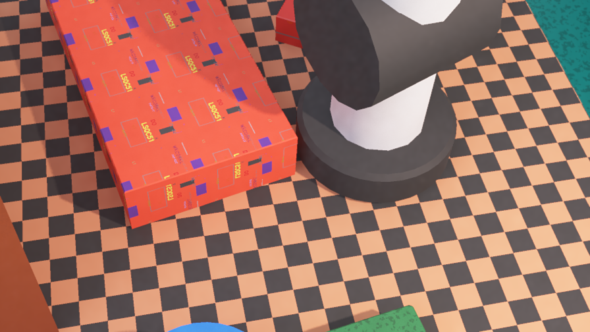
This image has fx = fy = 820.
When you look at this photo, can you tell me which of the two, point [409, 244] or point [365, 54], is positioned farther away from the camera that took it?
Point [409, 244].
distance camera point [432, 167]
60.1 cm.
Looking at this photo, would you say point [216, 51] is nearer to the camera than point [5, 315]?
No.
